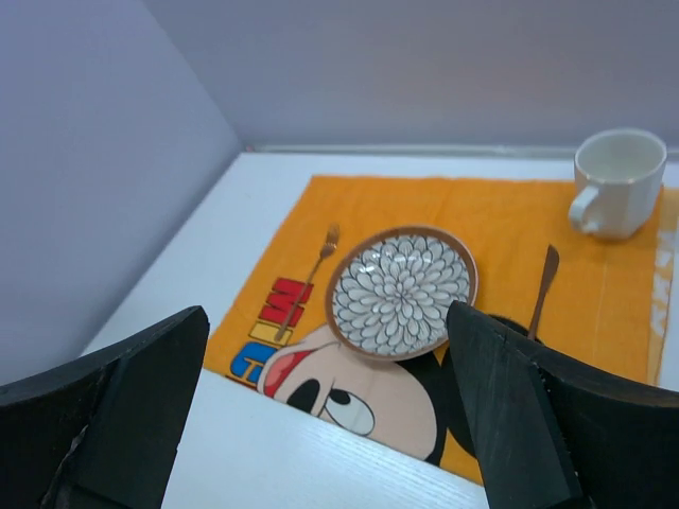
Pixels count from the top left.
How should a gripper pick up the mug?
Grasp it gently by its handle, keeping it upright.

Note to self: check how much farther the spot at pixel (544,145) is from the camera than the spot at pixel (134,383).
About 54.9 cm.

How far from the camera would you say the spot at pixel (294,410) is?
About 52.6 cm.

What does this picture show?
A gripper's dark fingers reach over a white table where a fork, a patterned plate, a knife and a white mug sit on an orange cartoon cloth.

I'm checking: the spot at pixel (389,276) further than 40 cm from the camera?
Yes.

depth of the plate at (401,292)
About 57.0 cm.

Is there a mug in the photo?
Yes, there is a white mug on the right.

